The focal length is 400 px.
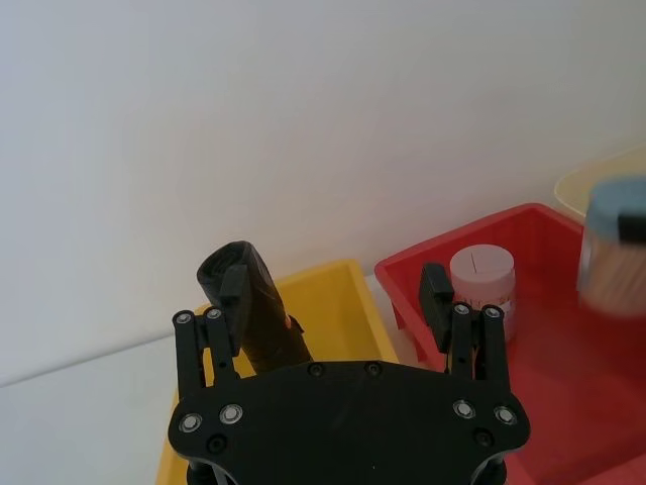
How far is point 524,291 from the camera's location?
40.2 centimetres

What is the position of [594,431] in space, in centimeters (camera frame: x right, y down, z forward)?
(19.2, 13.3, 27.7)

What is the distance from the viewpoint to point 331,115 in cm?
38.7

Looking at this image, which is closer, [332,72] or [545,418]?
[545,418]

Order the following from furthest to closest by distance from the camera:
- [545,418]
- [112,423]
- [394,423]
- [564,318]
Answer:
[112,423] > [564,318] > [545,418] > [394,423]

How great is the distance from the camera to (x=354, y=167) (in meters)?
0.413

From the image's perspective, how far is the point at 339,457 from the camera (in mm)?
93

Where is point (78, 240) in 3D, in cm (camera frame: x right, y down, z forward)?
(-25.5, -0.3, 41.2)

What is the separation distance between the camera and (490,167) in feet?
1.473

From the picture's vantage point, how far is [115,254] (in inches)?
16.85

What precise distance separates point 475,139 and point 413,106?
8.5cm

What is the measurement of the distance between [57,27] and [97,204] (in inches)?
6.15

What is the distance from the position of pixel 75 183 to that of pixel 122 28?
15.0 centimetres

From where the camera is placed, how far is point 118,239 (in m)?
0.420

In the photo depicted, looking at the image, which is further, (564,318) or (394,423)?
(564,318)

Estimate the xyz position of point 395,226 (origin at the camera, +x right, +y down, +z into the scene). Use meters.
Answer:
(0.083, -0.019, 0.452)

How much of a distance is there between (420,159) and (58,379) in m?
0.526

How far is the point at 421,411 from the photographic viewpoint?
0.336 feet

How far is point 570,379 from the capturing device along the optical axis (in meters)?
0.313

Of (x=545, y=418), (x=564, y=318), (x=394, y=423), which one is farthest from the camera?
(x=564, y=318)

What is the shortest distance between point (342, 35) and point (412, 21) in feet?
0.224

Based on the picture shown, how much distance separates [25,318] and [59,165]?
20.0 centimetres

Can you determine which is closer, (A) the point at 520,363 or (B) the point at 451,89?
(A) the point at 520,363
